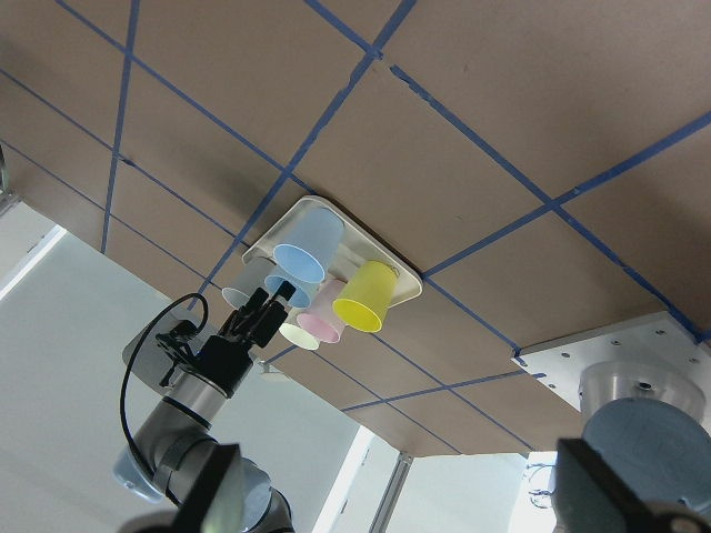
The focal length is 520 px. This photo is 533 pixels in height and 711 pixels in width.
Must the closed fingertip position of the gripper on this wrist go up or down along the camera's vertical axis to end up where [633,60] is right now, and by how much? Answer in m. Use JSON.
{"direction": "up", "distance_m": 0.216}

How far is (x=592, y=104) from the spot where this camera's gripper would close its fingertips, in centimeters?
38.5

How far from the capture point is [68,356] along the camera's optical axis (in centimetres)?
218.2

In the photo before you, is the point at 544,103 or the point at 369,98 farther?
the point at 369,98

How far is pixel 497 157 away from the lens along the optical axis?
52.0cm

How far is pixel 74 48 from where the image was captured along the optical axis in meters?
0.67

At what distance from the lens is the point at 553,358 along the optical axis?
73.4 cm

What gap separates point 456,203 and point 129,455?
0.49 metres

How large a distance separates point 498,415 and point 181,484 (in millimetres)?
614

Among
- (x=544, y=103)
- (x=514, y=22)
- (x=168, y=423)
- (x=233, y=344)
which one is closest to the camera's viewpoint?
(x=514, y=22)

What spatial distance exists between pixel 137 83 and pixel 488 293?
543mm

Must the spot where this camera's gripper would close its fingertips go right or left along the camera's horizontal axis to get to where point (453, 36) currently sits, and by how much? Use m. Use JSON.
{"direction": "right", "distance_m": 0.070}

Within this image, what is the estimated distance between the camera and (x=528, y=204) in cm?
55.0

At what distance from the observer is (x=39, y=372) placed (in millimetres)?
2119

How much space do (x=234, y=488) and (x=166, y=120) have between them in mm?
670

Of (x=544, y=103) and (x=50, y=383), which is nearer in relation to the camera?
(x=544, y=103)

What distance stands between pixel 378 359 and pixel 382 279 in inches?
13.05

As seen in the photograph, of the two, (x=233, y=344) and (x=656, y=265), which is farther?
(x=233, y=344)

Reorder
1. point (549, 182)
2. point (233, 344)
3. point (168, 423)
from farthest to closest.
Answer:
point (233, 344) > point (168, 423) > point (549, 182)

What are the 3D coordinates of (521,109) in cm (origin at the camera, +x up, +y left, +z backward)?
(14.2, -14.8, -46.8)

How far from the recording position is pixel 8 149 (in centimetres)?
100.6

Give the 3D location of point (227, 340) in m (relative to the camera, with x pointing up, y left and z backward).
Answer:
(-0.100, 0.178, -0.704)

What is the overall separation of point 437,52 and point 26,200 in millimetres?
1101

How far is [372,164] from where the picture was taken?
605 millimetres

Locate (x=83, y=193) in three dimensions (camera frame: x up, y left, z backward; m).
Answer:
(0.144, 0.540, -1.016)

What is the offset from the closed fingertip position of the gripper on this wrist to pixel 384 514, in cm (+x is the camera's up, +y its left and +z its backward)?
(-59.3, -5.9, -119.4)

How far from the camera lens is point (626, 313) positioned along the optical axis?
0.61 meters
